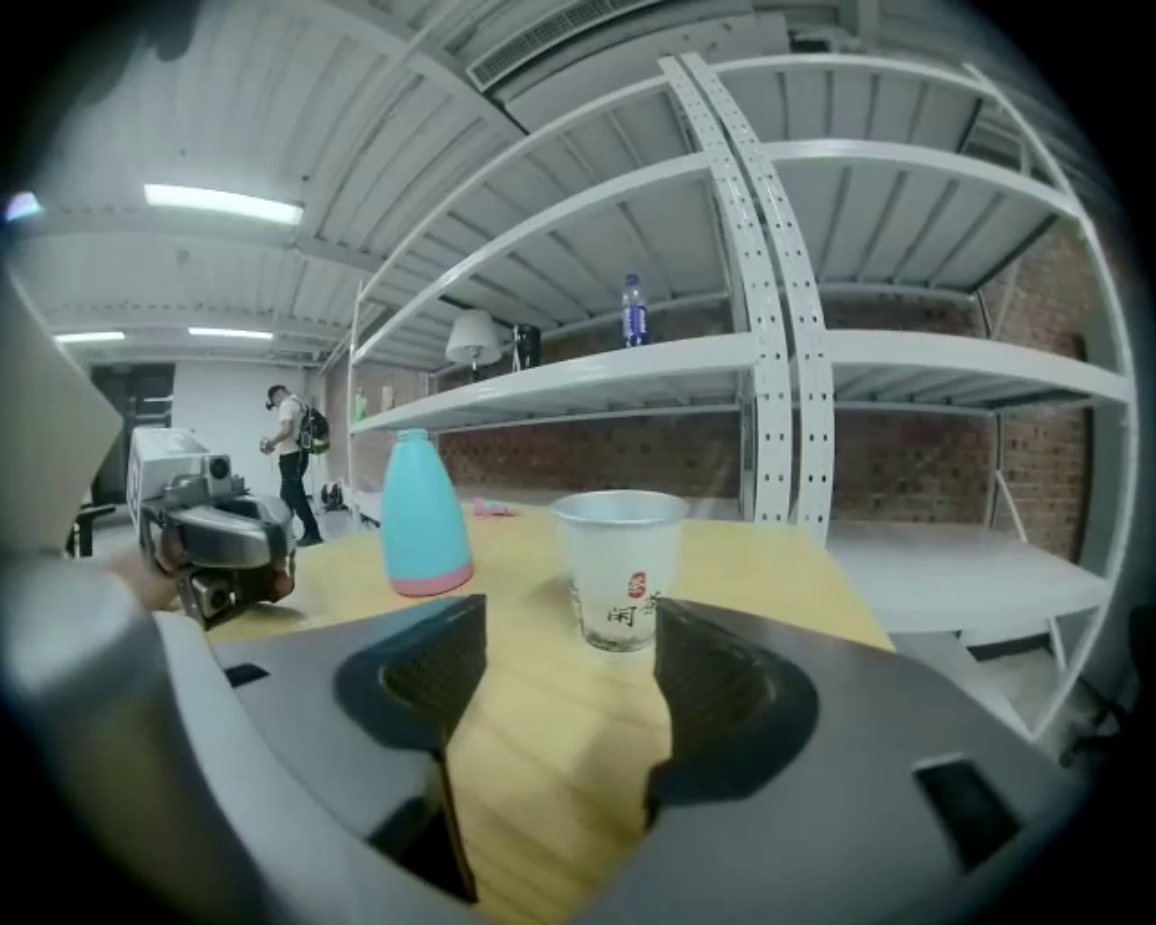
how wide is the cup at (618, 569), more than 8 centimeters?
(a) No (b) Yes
(a) No
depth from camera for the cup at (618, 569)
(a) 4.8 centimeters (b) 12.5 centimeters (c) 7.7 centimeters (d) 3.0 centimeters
(b) 12.5 centimeters
